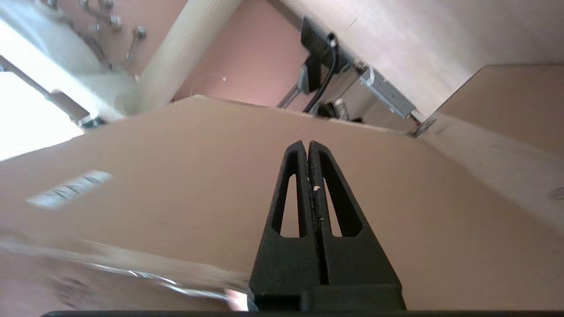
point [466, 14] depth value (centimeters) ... 28.8
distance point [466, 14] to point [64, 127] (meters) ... 2.058
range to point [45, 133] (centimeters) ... 170.4
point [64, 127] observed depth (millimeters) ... 1697
